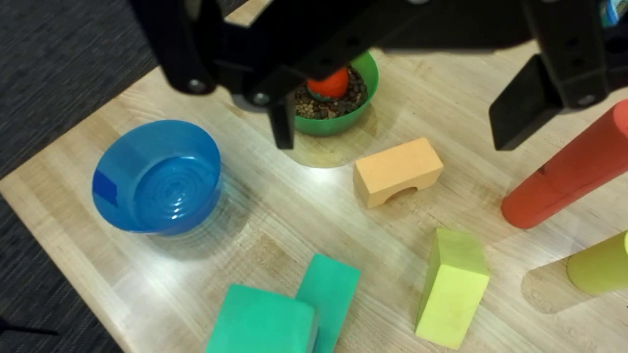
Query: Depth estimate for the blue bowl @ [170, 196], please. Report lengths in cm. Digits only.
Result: 40.9
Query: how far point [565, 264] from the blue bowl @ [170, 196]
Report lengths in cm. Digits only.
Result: 42.4
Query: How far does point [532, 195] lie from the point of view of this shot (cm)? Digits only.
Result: 32.7
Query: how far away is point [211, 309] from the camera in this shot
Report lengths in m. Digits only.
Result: 0.354
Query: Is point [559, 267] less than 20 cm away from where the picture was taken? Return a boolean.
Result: false
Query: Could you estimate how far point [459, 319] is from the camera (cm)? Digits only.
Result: 31.5
